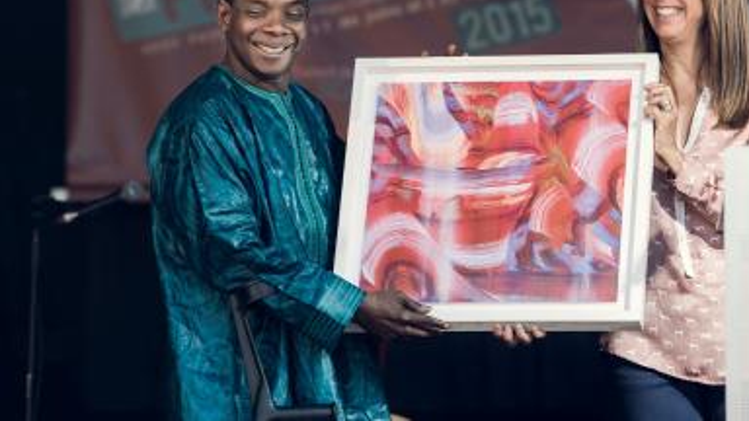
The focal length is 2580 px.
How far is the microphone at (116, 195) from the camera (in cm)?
709.9
